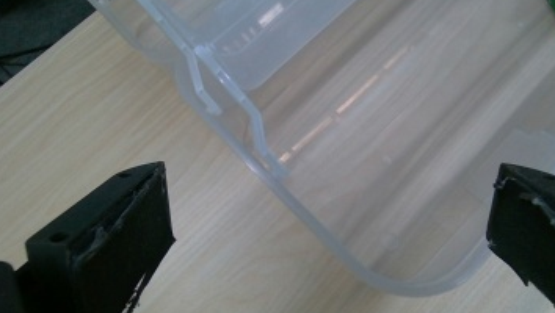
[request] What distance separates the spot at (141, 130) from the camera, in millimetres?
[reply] Estimated at 319 millimetres.
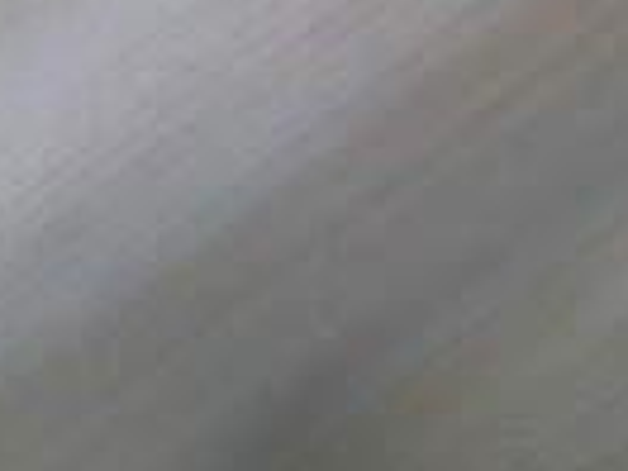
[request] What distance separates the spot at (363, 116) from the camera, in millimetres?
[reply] Estimated at 136 millimetres.
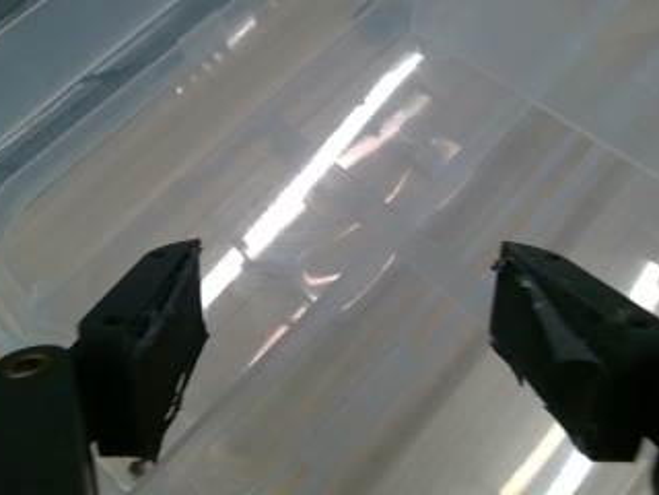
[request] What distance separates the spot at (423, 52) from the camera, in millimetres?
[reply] Estimated at 323 millimetres.
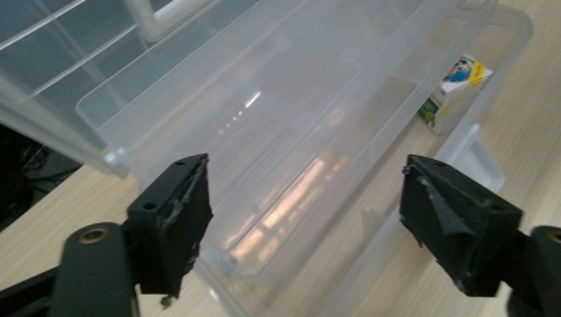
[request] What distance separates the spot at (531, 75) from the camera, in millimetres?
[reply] Estimated at 323 millimetres.
